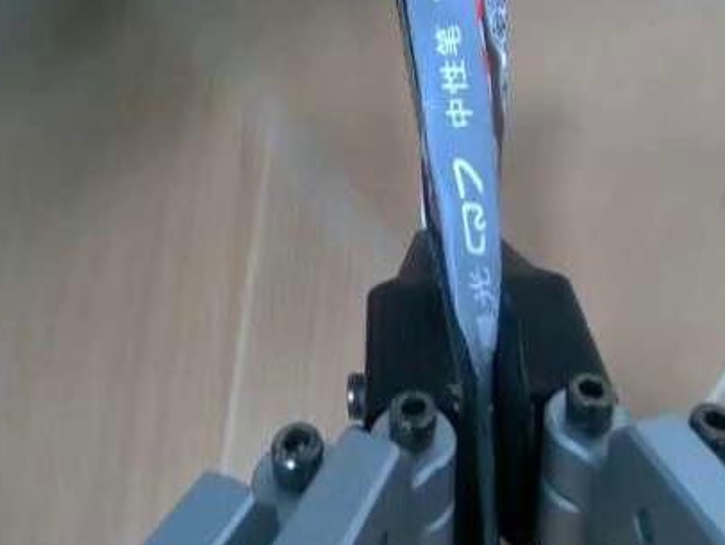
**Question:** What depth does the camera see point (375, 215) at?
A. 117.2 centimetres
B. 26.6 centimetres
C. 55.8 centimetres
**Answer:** B

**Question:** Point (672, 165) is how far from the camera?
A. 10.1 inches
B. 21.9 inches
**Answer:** A

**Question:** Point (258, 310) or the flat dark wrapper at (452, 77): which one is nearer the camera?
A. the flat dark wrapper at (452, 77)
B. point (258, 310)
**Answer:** A

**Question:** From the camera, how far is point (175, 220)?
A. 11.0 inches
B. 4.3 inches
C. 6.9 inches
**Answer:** A

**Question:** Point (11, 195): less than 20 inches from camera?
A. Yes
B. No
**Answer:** A

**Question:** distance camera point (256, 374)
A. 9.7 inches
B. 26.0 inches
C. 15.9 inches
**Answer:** A

